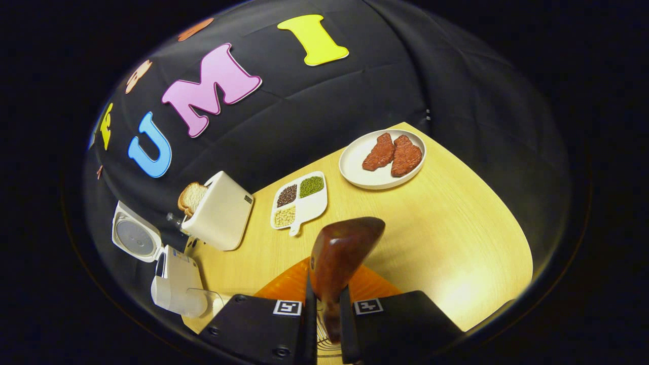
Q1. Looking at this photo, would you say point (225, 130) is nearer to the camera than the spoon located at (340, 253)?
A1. no

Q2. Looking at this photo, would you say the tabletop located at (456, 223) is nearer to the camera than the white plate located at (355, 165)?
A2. yes

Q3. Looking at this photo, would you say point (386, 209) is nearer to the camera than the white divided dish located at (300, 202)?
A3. yes

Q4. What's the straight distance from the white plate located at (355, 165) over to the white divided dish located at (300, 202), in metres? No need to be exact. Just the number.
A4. 0.16

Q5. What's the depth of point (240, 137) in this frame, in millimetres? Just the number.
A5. 492

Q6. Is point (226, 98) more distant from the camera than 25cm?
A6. yes

